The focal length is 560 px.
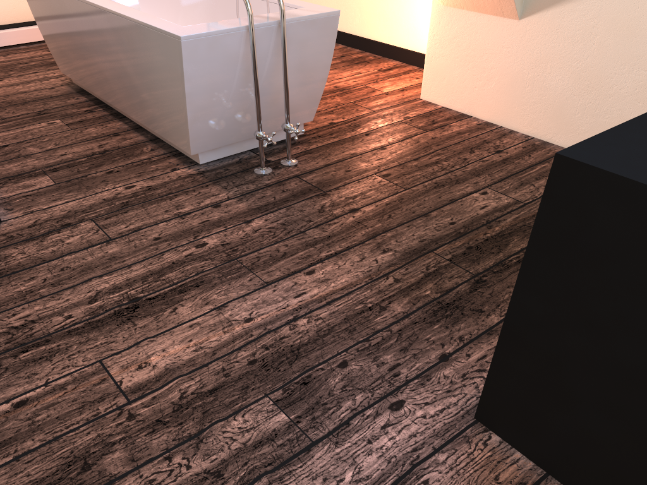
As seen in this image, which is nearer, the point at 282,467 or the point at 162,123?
the point at 282,467

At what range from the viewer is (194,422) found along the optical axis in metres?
1.49

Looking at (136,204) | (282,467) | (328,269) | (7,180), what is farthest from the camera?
(7,180)

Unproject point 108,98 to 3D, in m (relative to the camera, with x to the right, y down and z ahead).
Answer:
(-1.23, -0.95, 3.20)

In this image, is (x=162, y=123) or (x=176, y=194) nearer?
(x=176, y=194)

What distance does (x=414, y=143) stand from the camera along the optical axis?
2.99 meters

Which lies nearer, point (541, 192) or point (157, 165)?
point (541, 192)

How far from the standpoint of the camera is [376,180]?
8.59 feet

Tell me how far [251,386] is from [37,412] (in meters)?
0.57

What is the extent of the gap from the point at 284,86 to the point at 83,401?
1.62 meters

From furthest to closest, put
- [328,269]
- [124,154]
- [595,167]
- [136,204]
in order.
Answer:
[124,154] → [136,204] → [328,269] → [595,167]

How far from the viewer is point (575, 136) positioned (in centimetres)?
286

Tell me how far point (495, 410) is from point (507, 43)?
2.25 metres

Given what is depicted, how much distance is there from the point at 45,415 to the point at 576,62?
270 centimetres

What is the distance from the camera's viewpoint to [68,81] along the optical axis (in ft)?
12.7

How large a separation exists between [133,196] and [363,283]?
3.88 ft

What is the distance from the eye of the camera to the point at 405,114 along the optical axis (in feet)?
11.0

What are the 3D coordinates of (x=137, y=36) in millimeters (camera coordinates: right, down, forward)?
(-818, -1002, 2460)

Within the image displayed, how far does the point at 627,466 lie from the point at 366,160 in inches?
76.6

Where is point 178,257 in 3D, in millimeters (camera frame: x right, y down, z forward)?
(-544, -28, 2099)

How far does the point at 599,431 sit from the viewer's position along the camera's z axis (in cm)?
117

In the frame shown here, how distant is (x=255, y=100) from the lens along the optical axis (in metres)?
2.47

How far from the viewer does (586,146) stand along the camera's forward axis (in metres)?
0.99
